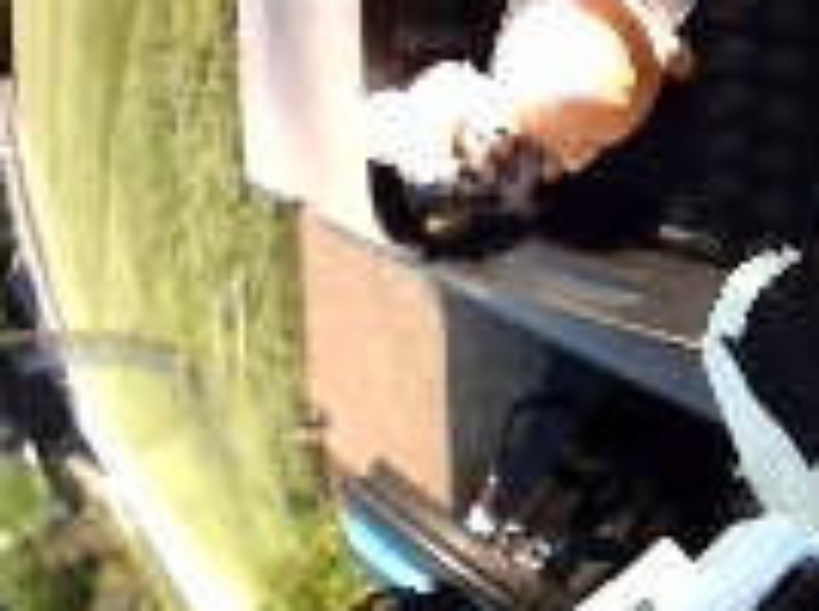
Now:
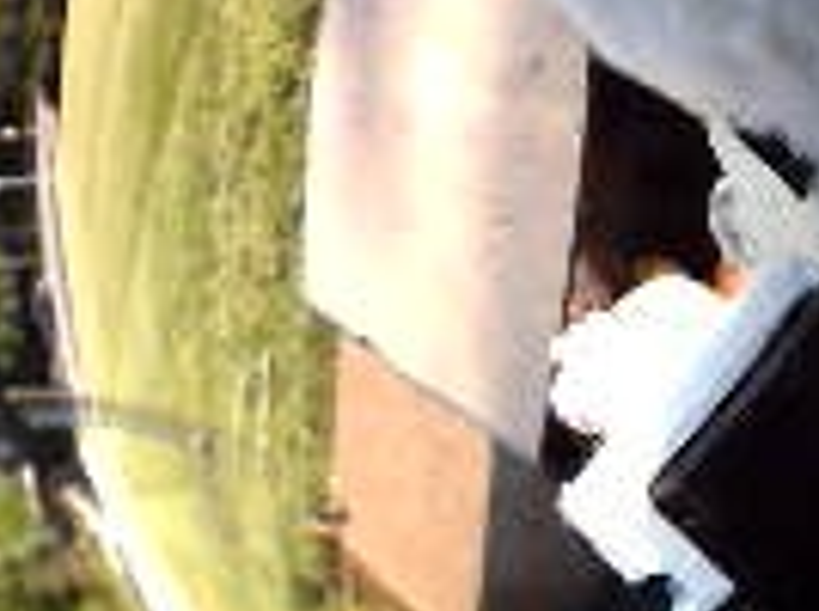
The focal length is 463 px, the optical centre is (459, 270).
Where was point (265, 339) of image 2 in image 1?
[236, 260]
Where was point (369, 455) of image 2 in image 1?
[341, 356]
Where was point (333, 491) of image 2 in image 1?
[312, 398]
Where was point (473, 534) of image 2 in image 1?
[437, 415]
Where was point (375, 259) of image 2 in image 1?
[296, 129]
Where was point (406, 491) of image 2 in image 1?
[375, 384]
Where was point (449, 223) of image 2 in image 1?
[343, 86]
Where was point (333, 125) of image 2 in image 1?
[256, 28]
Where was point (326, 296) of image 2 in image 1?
[265, 171]
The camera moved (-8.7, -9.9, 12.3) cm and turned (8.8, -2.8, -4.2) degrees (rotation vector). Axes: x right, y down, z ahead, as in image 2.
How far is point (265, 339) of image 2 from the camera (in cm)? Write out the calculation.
Same point in image 1: (236, 260)
Lens distortion: too large to triangulate
Depth by eye ≈ 188.5 cm
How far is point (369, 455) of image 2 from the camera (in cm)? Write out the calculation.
Same point in image 1: (341, 356)
Lens distortion: too large to triangulate
Depth by eye ≈ 154.3 cm
